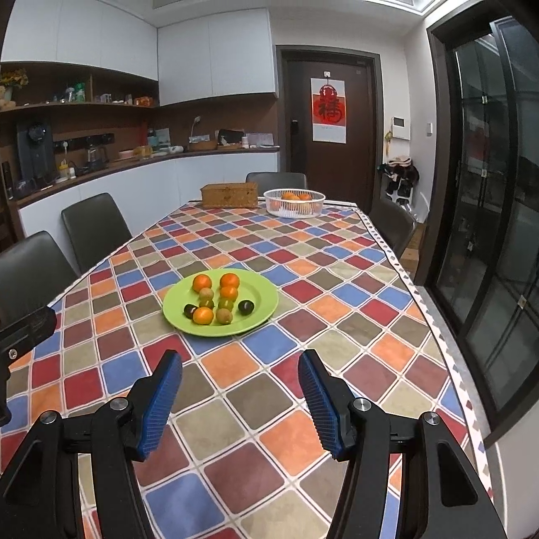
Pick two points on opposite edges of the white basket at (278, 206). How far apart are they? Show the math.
Actual size: about 22.3 cm
Edges: (265, 203), (323, 203)
Size in pixels = 323 - 265 = 58 px
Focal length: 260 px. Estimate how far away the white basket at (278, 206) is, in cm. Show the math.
Distance = focal length * actual size / size in pixels = 260 * 22.3 / 58 = 100.0 cm
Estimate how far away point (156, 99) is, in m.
1.751
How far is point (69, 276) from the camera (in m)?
0.863
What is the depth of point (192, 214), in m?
1.057
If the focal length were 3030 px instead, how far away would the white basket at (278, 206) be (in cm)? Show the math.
Distance = focal length * actual size / size in pixels = 3030 * 22.3 / 58 = 1165.0 cm
